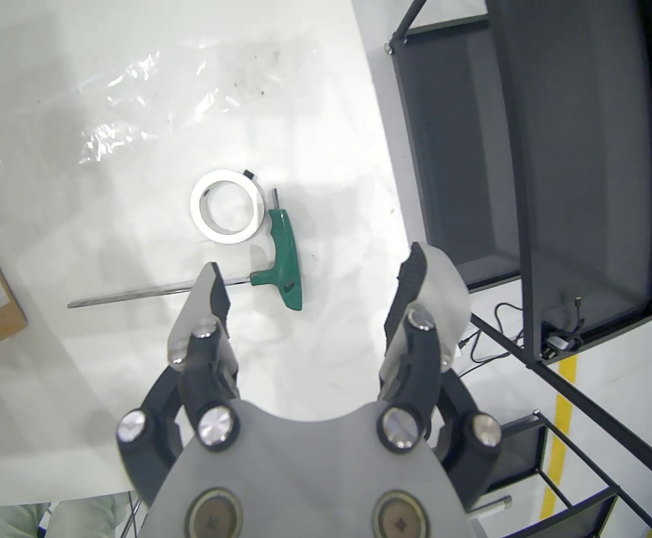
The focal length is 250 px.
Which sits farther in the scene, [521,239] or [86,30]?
[521,239]

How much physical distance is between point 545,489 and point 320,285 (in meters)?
1.925

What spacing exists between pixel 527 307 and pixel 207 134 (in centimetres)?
59.8

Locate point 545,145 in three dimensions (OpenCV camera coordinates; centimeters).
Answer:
(38.8, -19.7, 38.0)

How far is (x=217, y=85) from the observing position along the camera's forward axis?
15.1 centimetres

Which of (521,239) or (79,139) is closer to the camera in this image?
(79,139)

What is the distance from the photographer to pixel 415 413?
0.063 m

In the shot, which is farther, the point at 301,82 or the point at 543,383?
the point at 543,383

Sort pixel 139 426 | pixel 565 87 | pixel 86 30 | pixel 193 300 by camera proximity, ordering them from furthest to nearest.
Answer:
pixel 565 87 > pixel 86 30 > pixel 193 300 > pixel 139 426

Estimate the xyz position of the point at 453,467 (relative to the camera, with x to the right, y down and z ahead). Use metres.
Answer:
(0.038, 0.058, 0.064)

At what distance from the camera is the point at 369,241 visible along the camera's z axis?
0.617 feet

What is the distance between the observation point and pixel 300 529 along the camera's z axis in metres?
0.044

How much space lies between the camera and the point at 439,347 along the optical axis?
0.078 metres

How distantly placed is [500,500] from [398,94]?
75.19 inches

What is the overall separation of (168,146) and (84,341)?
0.177 meters

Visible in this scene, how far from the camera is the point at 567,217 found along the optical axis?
1.377 feet

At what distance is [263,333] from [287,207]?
0.106 m

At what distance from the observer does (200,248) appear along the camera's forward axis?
0.591ft

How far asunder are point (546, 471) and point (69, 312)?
1.989m

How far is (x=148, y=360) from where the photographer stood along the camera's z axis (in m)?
0.204

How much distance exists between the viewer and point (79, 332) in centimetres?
19.2

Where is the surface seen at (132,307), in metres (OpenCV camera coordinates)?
(-0.148, 0.036, 0.190)

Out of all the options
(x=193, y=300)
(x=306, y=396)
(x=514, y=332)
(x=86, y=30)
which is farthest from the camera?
(x=514, y=332)
